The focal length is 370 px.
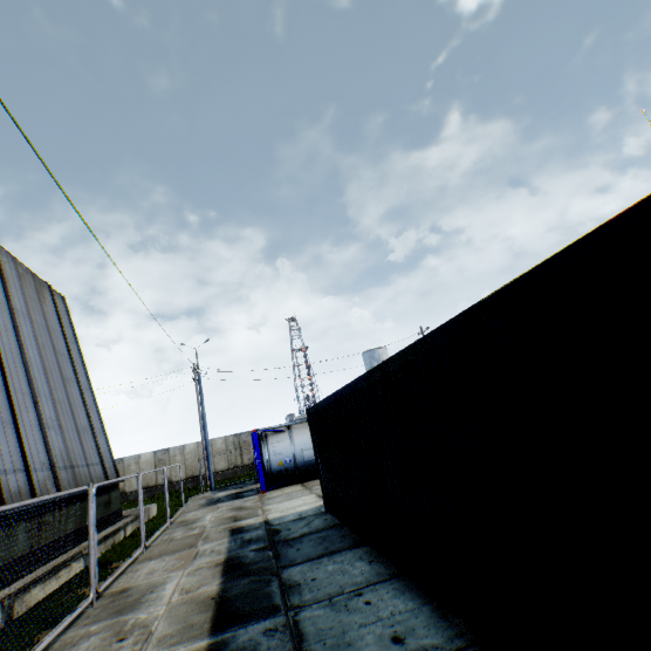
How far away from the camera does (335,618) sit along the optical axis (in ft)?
15.9

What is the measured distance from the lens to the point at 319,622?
4.83m

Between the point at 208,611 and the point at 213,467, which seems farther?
the point at 213,467

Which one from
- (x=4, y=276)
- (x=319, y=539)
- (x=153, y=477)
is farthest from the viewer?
(x=153, y=477)

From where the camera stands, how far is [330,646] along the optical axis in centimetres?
424

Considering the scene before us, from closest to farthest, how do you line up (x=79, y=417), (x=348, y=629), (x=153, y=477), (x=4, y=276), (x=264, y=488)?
(x=348, y=629) < (x=4, y=276) < (x=79, y=417) < (x=264, y=488) < (x=153, y=477)

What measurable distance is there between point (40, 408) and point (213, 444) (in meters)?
23.2

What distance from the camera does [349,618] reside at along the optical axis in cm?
476

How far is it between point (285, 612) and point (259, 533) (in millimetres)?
5401

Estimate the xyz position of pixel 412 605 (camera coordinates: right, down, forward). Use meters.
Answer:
(1.07, 3.47, 4.76)

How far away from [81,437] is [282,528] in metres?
9.64

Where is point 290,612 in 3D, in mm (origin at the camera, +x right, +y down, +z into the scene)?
(-488, 3953, 5247)

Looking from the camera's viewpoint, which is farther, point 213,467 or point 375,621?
point 213,467

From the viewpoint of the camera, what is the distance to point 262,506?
14.5 metres

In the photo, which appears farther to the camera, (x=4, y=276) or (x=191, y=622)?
(x=4, y=276)

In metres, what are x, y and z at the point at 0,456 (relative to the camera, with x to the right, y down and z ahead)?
(-8.32, 3.33, 9.44)

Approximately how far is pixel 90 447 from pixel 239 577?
37.3ft

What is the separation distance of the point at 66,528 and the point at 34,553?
1.99 meters

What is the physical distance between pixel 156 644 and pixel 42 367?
1207cm

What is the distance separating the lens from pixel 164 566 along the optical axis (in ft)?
29.6

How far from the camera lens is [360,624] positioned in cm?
458

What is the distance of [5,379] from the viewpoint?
10815mm

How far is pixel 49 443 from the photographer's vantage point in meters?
11.8
